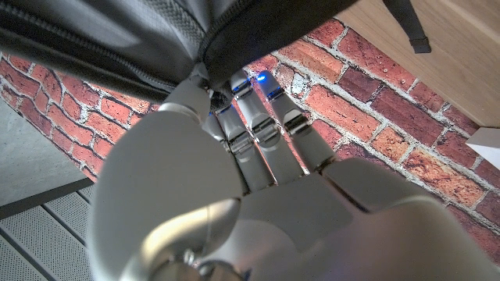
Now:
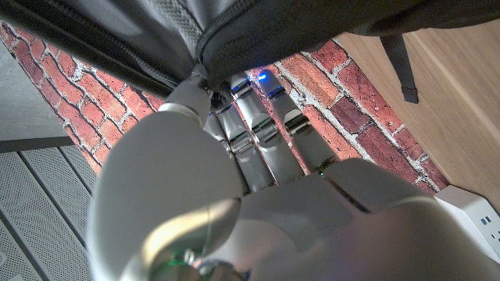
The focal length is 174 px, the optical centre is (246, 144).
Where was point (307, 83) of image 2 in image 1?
[309, 63]
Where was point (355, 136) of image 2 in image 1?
[370, 104]
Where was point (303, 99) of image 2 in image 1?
[308, 81]
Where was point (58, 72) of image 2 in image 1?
[65, 119]
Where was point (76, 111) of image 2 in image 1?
[90, 151]
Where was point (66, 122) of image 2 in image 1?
[82, 164]
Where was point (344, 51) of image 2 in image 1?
[339, 21]
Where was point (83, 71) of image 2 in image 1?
[88, 111]
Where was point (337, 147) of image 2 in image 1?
[352, 119]
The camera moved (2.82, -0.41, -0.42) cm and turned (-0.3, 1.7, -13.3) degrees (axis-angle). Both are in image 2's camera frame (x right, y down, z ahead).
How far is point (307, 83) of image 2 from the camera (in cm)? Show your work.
In image 1: (309, 63)
Lens distortion: small, but non-square pixels can throw off triangulation
Depth: about 45.8 cm
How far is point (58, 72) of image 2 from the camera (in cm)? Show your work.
In image 1: (65, 119)
Lens distortion: small, but non-square pixels can throw off triangulation
Depth: about 57.9 cm
